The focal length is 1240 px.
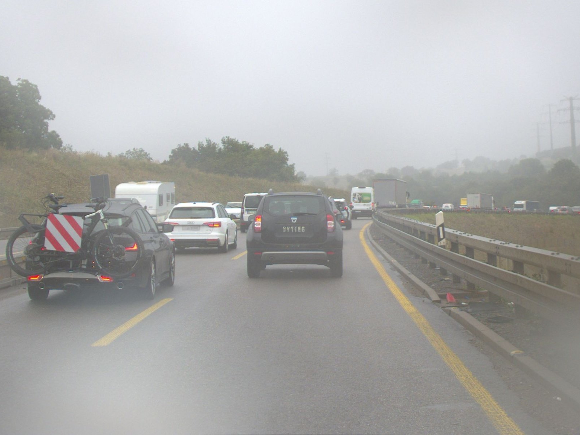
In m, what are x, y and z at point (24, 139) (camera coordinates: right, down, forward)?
(-3.48, -1.01, 16.31)

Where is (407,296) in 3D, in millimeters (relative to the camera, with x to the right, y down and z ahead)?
(1846, 1227, 19460)

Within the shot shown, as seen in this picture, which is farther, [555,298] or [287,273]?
[287,273]

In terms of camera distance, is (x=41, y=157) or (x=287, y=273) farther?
(x=287, y=273)

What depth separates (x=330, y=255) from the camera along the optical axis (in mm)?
22341

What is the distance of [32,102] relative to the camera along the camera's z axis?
53.7 ft

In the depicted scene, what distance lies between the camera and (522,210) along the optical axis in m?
20.0

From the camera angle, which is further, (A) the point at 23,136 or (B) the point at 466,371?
(A) the point at 23,136

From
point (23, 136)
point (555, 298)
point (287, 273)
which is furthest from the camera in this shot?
point (287, 273)

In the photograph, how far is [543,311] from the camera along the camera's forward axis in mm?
11533

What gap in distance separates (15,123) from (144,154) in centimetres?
174

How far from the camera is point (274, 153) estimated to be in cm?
2237

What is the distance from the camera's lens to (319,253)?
2240 centimetres

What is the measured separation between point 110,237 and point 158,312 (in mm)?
1182

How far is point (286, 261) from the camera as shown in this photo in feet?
73.7

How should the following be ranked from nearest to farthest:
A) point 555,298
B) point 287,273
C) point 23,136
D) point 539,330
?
point 555,298, point 539,330, point 23,136, point 287,273

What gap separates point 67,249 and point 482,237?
20.0 feet

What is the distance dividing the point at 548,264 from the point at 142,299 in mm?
6052

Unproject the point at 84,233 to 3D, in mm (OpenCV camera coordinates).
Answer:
(-2728, 206, 16512)

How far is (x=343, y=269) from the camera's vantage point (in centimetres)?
2242

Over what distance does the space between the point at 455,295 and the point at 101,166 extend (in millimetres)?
6509

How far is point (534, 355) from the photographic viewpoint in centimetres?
1135

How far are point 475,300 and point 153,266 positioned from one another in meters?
4.78
